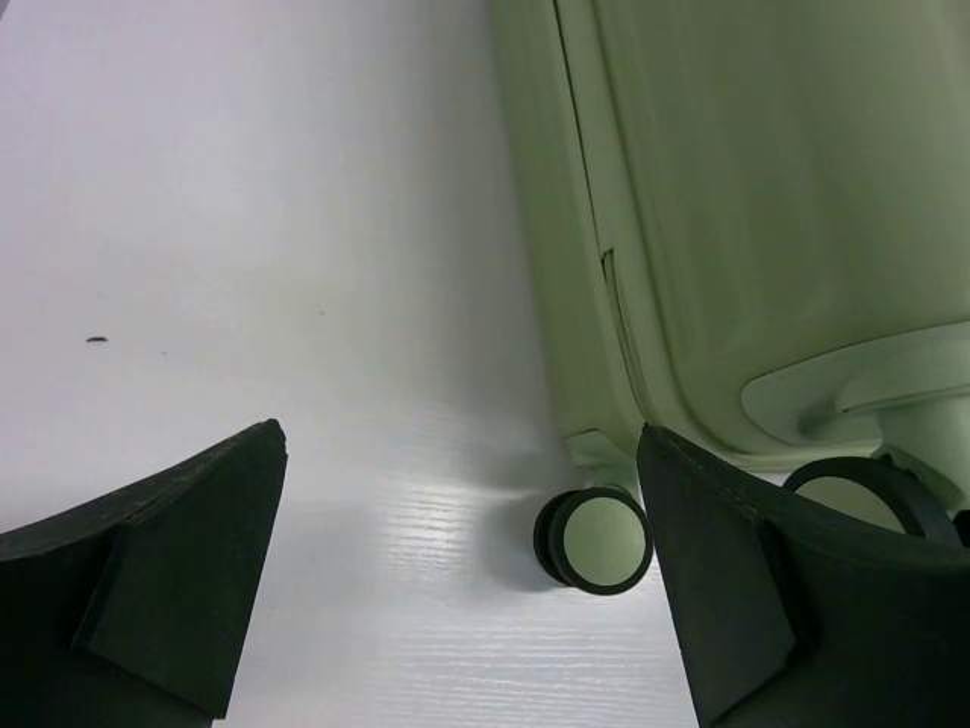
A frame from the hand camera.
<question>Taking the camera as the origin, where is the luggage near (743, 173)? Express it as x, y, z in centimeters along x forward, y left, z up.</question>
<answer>20.1, -8.6, 6.5</answer>
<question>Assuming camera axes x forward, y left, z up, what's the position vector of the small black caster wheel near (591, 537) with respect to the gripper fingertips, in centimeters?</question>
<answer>15.8, -5.9, -7.1</answer>
